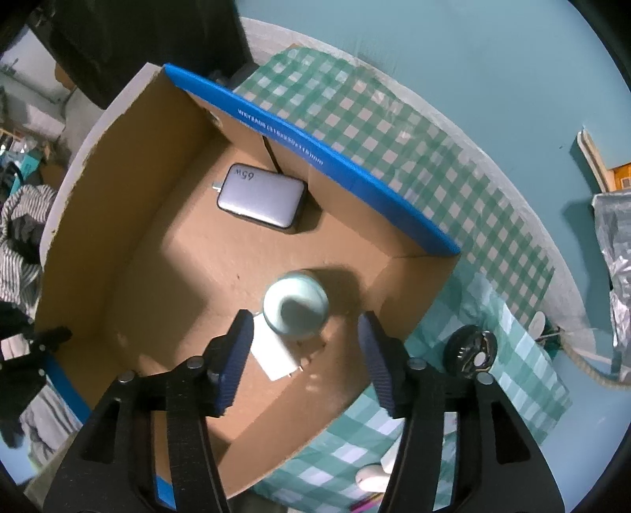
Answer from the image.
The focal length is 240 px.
- Planning a pinch grasp on the grey charger: how wide is it?
- 41 millimeters
